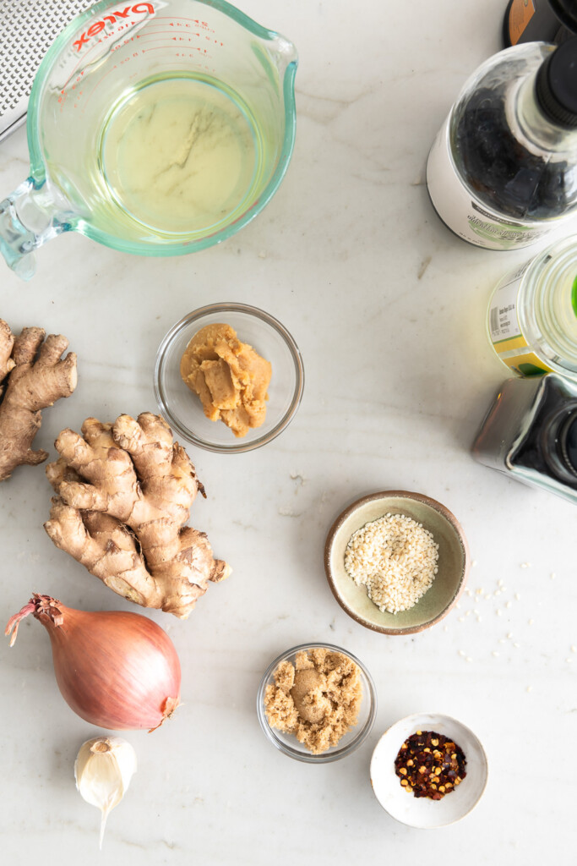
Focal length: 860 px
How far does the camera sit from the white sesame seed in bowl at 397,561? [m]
~0.40 m

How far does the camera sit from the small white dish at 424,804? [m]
~0.41 m

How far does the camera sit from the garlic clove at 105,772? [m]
~0.40 m

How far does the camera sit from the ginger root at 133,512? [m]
~0.38 m

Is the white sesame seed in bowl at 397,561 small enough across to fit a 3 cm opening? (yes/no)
No

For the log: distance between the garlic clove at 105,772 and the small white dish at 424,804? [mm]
~151 mm

